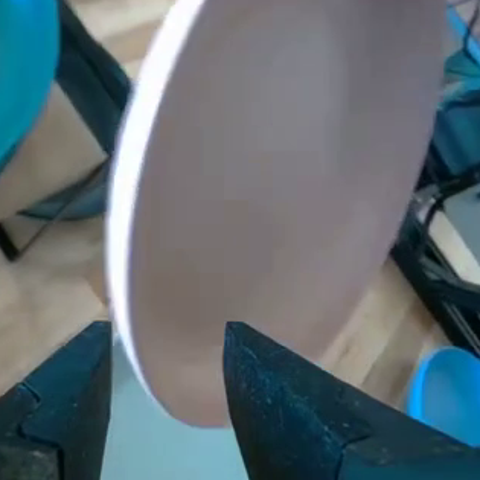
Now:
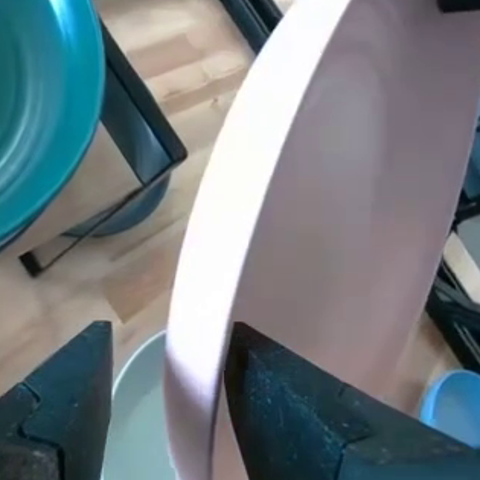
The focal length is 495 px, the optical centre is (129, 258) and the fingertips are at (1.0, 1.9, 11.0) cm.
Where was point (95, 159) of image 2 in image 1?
[54, 129]
